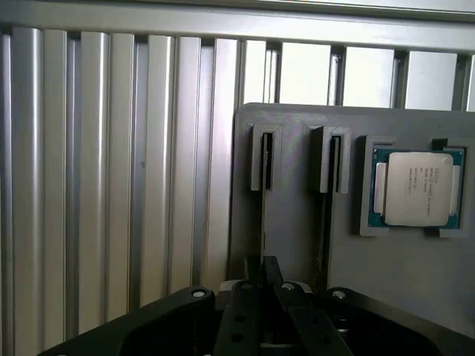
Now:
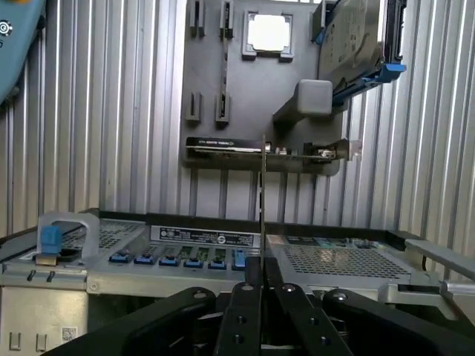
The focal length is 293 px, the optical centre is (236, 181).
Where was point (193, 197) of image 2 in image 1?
out of view
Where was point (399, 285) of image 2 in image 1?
out of view
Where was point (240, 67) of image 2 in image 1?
[347, 249]
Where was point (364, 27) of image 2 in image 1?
out of view
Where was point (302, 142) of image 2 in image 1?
out of view
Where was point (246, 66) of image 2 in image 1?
[359, 246]
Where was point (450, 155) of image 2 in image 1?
out of view
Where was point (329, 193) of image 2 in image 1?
out of view
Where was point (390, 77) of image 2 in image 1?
out of view
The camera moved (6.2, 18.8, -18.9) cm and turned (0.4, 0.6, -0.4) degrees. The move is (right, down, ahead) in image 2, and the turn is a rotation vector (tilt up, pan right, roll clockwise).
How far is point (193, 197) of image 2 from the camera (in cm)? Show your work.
Match in image 1: out of view, so can't triangulate
Estimated depth ≈ 38.6 cm
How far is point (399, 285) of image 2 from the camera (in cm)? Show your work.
Match in image 1: out of view, so can't triangulate
Estimated depth ≈ 24.1 cm
